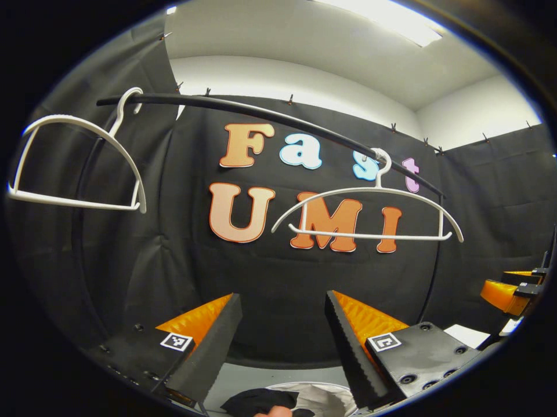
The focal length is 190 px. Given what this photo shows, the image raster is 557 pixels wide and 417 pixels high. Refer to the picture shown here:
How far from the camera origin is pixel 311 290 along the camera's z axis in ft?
2.876

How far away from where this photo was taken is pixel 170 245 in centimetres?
84.4

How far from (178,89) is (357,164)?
1.275m

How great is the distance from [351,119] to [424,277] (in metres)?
1.337

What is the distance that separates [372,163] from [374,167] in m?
0.031

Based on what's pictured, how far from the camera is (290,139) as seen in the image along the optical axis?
99.2cm

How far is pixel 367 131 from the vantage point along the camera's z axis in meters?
1.052

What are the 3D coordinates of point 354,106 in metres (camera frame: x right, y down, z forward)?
(0.800, -1.250, 1.582)

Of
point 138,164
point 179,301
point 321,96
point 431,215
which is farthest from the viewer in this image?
point 321,96

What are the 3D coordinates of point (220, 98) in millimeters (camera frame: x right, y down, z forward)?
(-400, -850, 1004)

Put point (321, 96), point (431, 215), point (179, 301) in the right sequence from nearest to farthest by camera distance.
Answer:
point (179, 301) < point (431, 215) < point (321, 96)

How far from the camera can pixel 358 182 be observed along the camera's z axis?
98.4 cm

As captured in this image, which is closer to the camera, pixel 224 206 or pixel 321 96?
pixel 224 206

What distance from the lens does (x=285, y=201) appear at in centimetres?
93.6

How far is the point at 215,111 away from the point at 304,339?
169.8cm

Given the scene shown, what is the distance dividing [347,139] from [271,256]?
2.445 feet

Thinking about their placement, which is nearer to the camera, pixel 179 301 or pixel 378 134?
pixel 179 301

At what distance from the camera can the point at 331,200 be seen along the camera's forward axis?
945mm

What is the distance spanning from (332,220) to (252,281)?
0.544 m

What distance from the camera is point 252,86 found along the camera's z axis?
1.383m

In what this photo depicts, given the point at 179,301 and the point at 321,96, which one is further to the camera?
the point at 321,96

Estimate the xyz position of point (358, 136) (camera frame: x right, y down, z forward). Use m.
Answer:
(0.511, -0.527, 1.036)

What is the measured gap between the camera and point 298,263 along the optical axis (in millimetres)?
891
